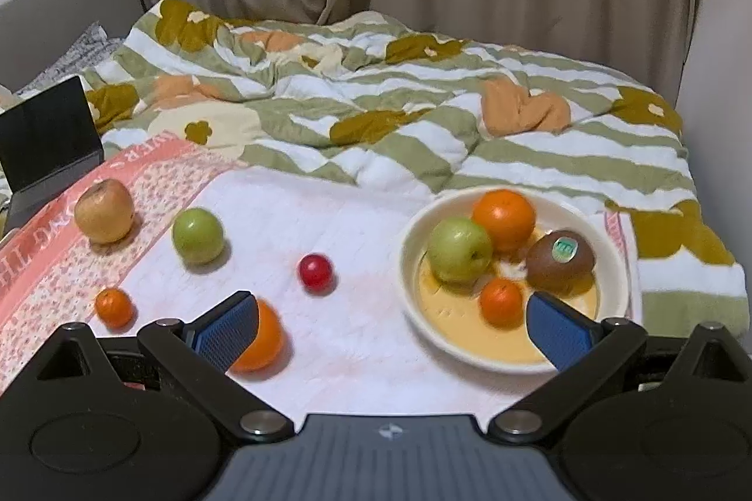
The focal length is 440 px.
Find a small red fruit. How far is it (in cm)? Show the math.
Location: (316, 275)
Edges: (315, 253), (315, 292)
Size in the image = 292 - 253 = 39 px
Real size: about 3.3 cm
Depth = focal length * real size / size in the image = 440 * 3.3 / 39 = 37.2 cm
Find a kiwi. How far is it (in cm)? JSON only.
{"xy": [559, 261], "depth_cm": 33.6}
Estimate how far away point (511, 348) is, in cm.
31.7
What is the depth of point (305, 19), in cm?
150.1
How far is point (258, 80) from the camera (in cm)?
108.9
